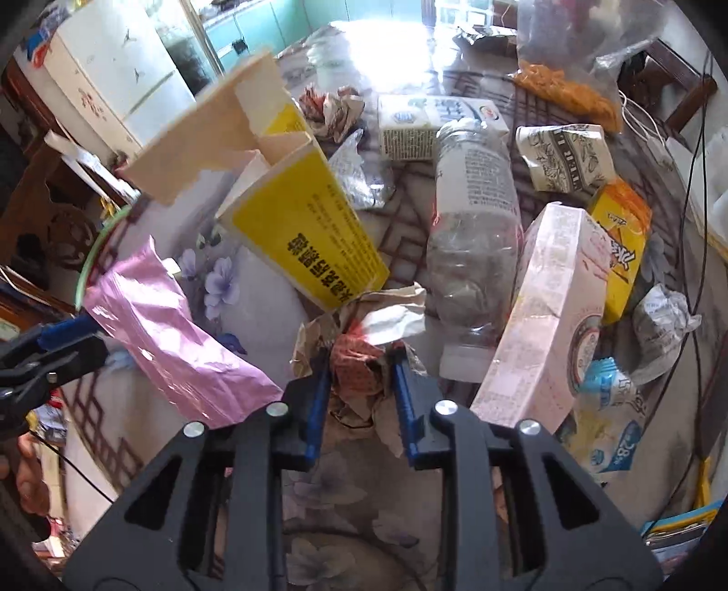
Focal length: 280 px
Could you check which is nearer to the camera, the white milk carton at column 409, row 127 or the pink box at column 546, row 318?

pink box

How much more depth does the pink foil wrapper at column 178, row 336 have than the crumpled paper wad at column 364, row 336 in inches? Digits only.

0.9

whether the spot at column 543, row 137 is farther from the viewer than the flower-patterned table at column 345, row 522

Yes.

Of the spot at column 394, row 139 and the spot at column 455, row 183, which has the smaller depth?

spot at column 455, row 183

